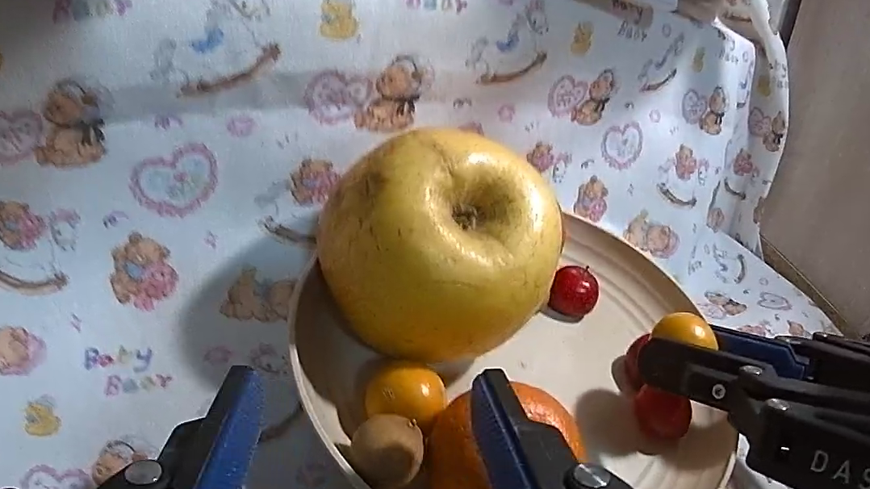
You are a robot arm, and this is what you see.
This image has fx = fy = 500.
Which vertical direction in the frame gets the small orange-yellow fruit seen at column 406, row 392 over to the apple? Up
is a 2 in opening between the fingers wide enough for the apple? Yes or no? No
